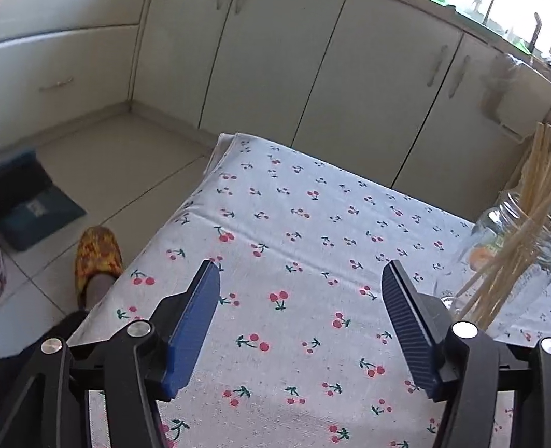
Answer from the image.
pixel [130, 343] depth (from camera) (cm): 7.3
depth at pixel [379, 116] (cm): 92.8
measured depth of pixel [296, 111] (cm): 101.8
